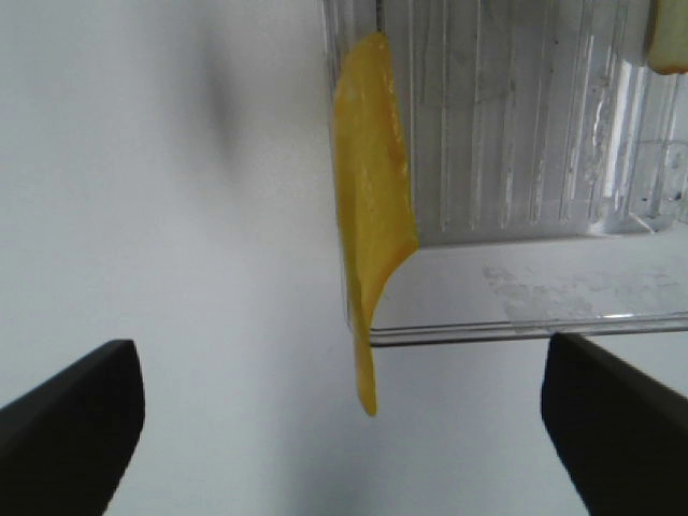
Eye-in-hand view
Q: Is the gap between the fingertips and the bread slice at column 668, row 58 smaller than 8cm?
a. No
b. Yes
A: a
